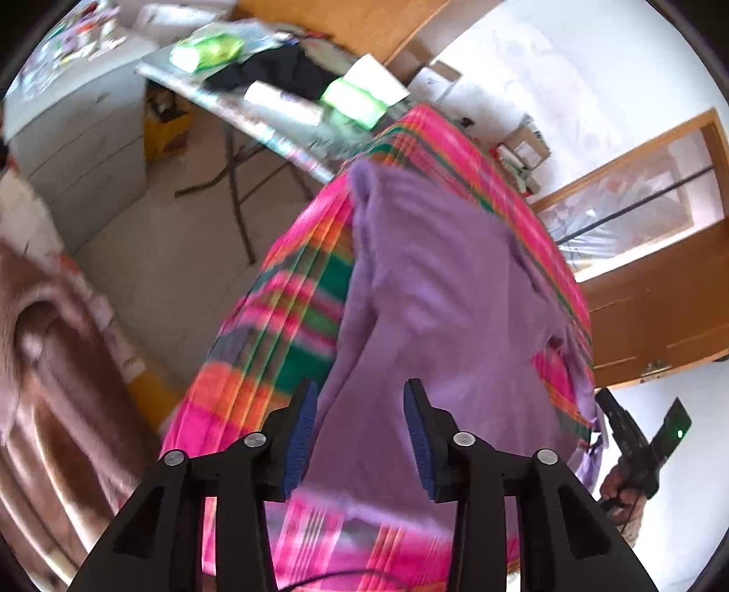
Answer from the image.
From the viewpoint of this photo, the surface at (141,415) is 290 mm away.
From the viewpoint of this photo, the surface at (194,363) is 725 mm away.
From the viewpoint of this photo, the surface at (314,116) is 425 mm away.
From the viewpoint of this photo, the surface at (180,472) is 56 mm away.
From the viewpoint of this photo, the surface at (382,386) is 193 mm away.
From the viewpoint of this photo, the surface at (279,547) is 130 mm away.
